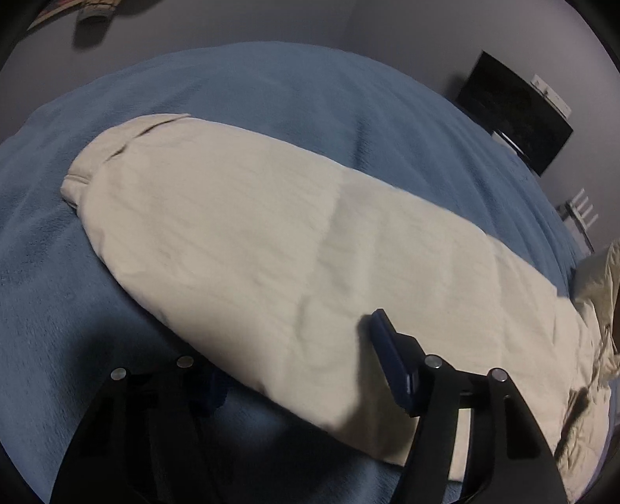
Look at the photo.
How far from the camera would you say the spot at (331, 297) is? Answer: 11.6 cm
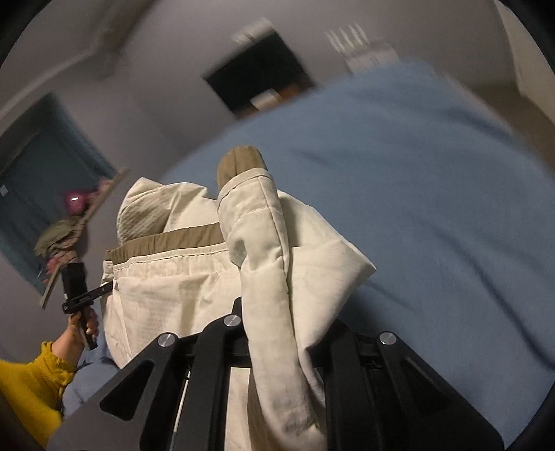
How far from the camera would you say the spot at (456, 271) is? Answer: 14.1 cm
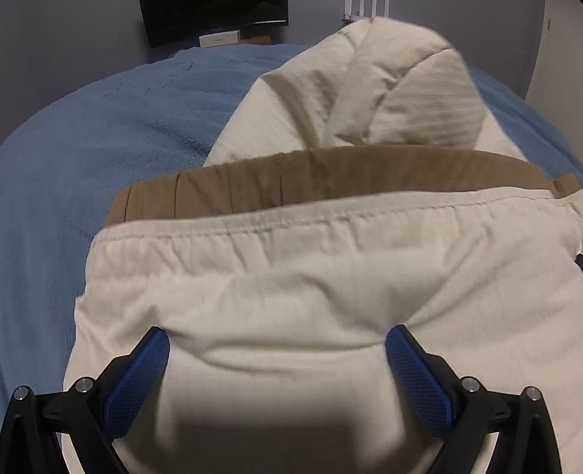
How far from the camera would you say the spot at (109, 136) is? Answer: 24.8 cm
